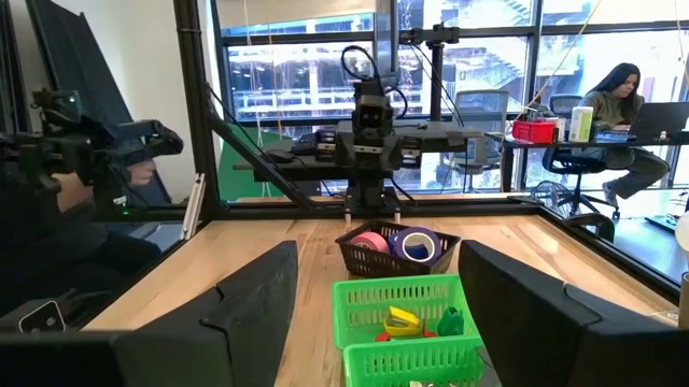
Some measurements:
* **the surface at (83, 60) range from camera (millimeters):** 2451
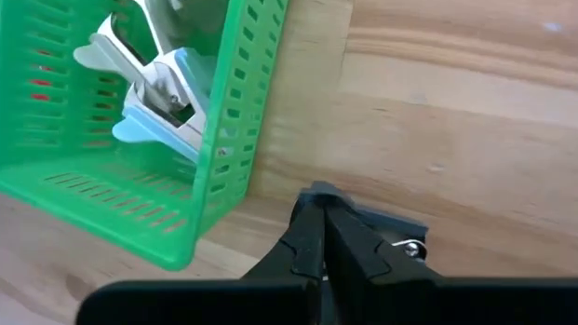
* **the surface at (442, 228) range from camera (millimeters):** 122
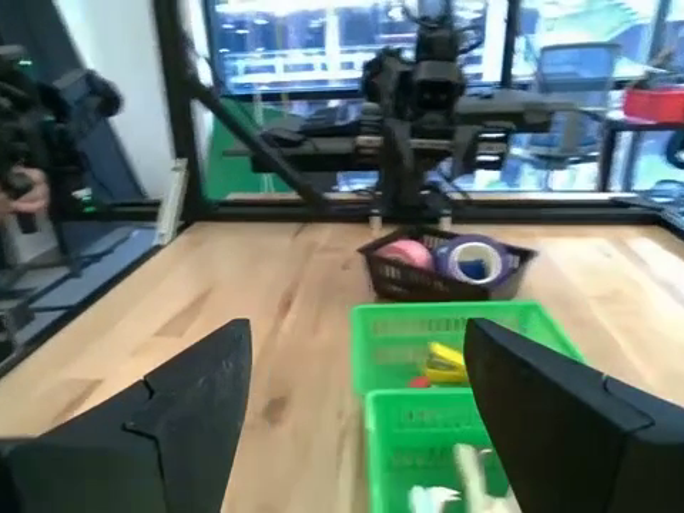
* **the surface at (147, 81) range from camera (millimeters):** 2958
